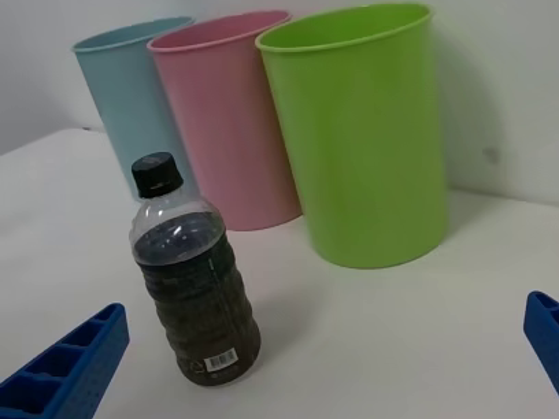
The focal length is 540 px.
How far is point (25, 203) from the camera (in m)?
0.834
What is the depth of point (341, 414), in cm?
37.7
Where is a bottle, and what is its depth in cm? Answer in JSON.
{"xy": [184, 254], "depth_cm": 37.3}
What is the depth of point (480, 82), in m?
0.553
